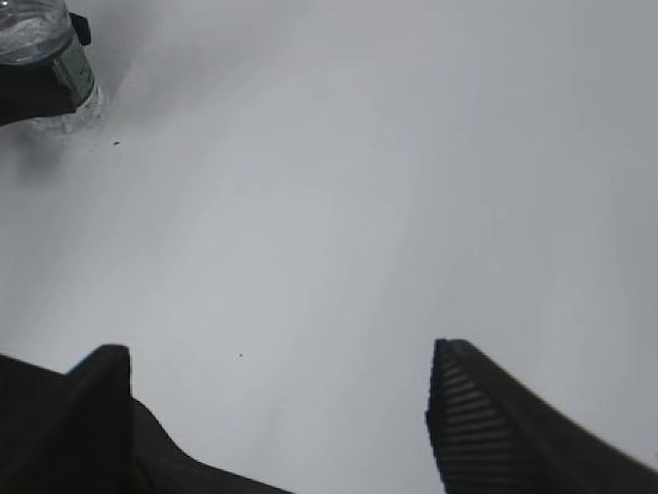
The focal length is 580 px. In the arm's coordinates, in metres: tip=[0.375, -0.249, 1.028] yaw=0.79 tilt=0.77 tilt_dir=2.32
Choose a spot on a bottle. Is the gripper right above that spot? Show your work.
Bottle: pixel (19, 36)
Going straight down, the gripper lands at: (265, 444)
Gap right in the image: about -0.142 m
Gap up in the image: about 0.226 m
Image right, in the arm's axes = (cos(yaw), sin(yaw)) = (cos(0.79), sin(0.79)) = (0.704, 0.710)
Image up, in the arm's axes = (-sin(yaw), cos(yaw)) = (-0.710, 0.704)
Move = gap right * image right + gap up * image up = -0.142 * (0.704, 0.710) + 0.226 * (-0.710, 0.704) = (-0.260, 0.058) m
Goal = tip + move = (0.375, -0.249) + (-0.260, 0.058) = (0.115, -0.191) m
Distance to move = sqrt((-0.260)^2 + 0.058^2) = 0.266 m
Lined up (within 0.02 m)? 0.266 >= 0.02, so no
